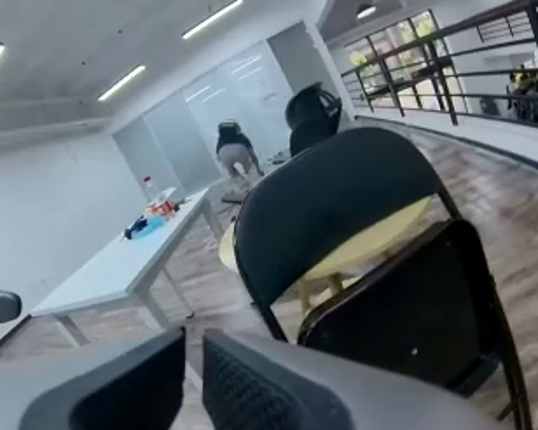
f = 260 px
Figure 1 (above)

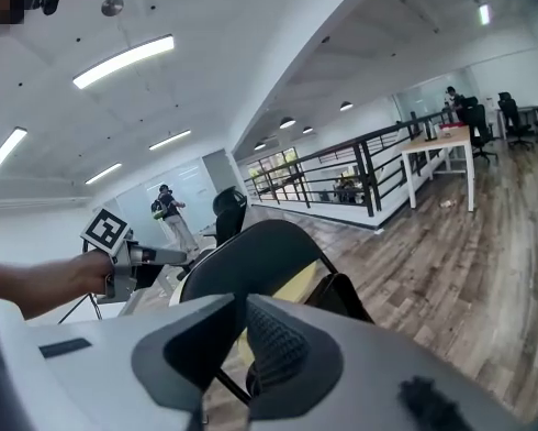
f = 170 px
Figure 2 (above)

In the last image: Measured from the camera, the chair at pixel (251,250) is 1.4 feet away.
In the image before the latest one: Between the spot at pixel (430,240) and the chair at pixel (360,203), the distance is 0.5 feet.
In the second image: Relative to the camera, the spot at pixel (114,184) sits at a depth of 12.5 feet.
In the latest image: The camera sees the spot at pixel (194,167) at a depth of 16.1 feet.
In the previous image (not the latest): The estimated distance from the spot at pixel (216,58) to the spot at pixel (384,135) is 17.7 feet.
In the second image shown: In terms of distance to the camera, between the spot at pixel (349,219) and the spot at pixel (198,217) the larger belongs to the spot at pixel (198,217).
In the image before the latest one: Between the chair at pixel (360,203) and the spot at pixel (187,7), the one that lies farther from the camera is the spot at pixel (187,7).
